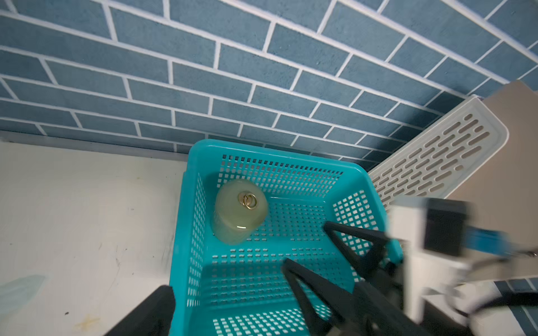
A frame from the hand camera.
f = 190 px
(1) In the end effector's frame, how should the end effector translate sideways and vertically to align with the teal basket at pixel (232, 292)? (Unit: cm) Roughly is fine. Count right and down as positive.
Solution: (-5, 20)
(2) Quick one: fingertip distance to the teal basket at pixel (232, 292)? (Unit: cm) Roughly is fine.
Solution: 24
